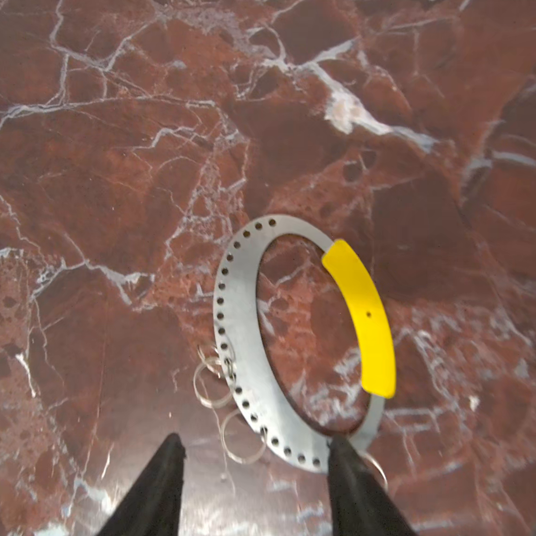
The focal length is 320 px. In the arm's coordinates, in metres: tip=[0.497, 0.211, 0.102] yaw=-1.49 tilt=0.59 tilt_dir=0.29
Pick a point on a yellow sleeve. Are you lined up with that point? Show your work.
Yellow sleeve: at (362, 315)
Going straight down, the gripper lands at: (268, 380)
Offset right in the picture ≈ 0.052 m
Offset up in the picture ≈ 0.034 m
Picture right, in the arm's axes = (cos(yaw), sin(yaw)) = (cos(-1.49), sin(-1.49)) = (0.081, -0.997)
Picture up, in the arm's axes = (-sin(yaw), cos(yaw)) = (0.997, 0.081)
Move = offset right * picture right + offset up * picture up = 0.052 * (0.081, -0.997) + 0.034 * (0.997, 0.081) = (0.038, -0.049) m
Target = tip + move = (0.497, 0.211) + (0.038, -0.049) = (0.535, 0.162) m
Length of the move = sqrt(0.038^2 + (-0.049)^2) = 0.062 m
Lined up (within 0.02 m)? 0.062 >= 0.02, so no
